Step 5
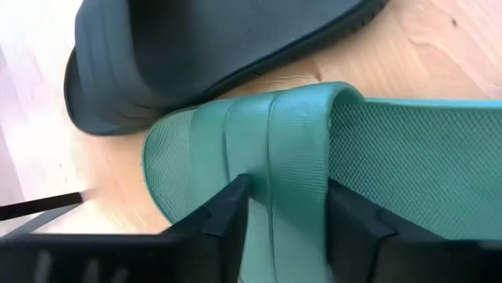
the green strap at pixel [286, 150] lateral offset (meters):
0.002 right
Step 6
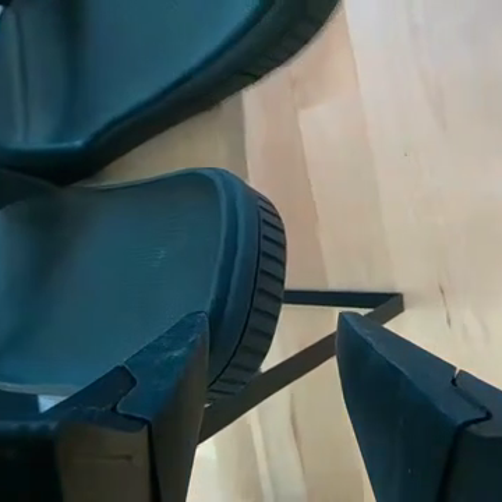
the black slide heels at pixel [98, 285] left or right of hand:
left
